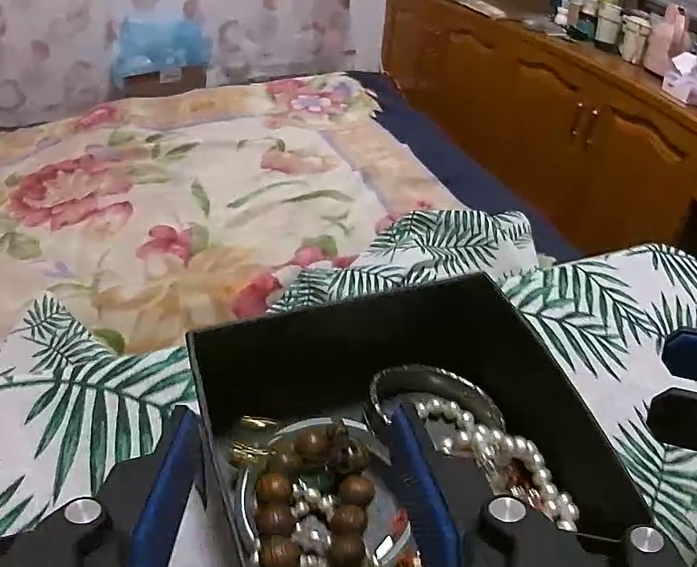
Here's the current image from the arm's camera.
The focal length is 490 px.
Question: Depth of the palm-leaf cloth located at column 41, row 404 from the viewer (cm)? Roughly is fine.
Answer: approx. 19 centimeters

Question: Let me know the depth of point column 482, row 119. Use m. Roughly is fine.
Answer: approx. 1.64 meters

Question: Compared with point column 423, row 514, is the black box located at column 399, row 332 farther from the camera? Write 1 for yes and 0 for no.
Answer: 1

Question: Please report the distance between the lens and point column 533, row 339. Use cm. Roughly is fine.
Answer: approx. 18 centimeters

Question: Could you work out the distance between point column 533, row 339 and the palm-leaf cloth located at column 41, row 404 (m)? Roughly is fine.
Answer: approx. 0.22 meters

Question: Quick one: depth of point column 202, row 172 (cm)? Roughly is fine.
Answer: approx. 92 centimeters

